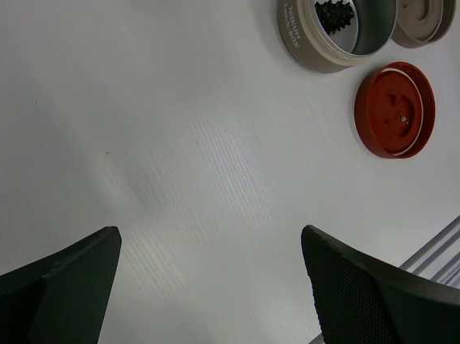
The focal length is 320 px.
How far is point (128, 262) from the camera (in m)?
0.294
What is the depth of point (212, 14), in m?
0.309
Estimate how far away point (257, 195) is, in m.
0.337
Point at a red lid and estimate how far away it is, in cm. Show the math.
Position in the image: (394, 108)
Endpoints: (395, 63), (395, 157)
Size in pixels = 157 - 63 = 94 px
Actual size ≈ 11.5 cm
Depth = focal length · actual size / size in pixels = 320 · 11.5 / 94 = 39.1 cm
